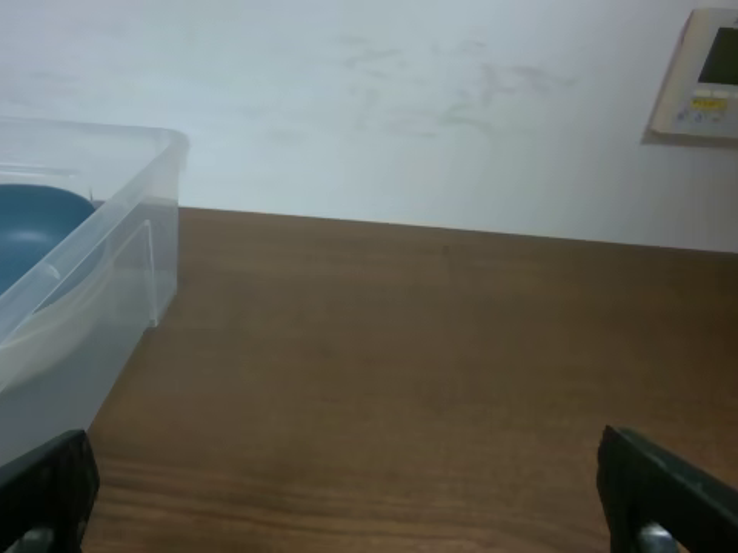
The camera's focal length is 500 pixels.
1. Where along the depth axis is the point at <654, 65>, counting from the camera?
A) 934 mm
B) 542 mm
B
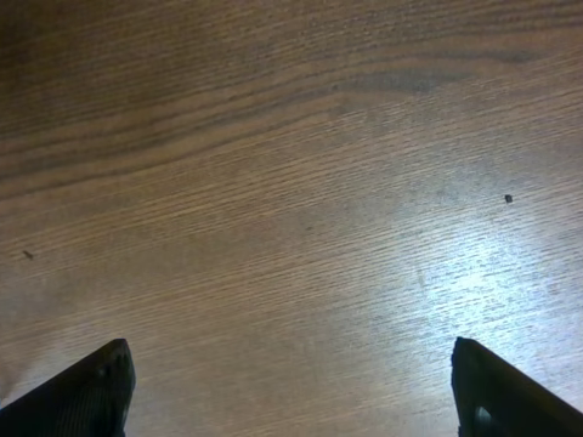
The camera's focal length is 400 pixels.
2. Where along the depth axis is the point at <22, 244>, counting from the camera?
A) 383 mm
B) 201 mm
B
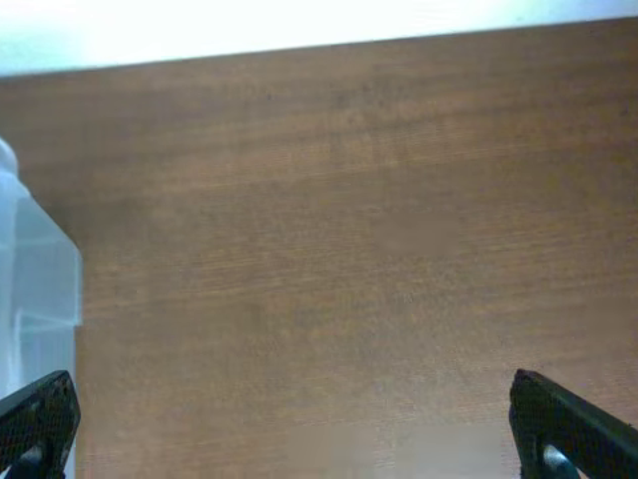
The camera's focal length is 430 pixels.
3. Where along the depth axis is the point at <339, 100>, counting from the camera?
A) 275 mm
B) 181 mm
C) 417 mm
C
